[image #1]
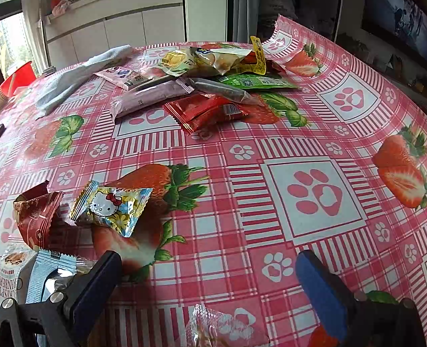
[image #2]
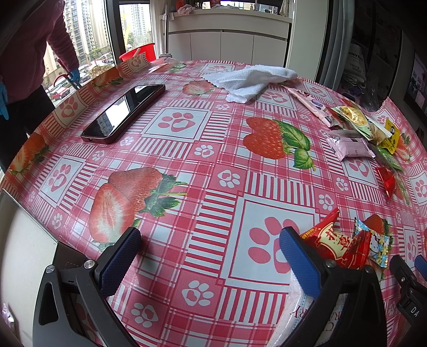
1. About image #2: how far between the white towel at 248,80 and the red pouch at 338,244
~0.304 m
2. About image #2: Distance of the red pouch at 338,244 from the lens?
0.077 m.
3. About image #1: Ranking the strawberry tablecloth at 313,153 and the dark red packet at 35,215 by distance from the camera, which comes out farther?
Farther: the strawberry tablecloth
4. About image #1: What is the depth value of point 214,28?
That's 1.253 m.
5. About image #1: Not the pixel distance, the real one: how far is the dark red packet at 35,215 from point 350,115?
It's about 0.352 m.
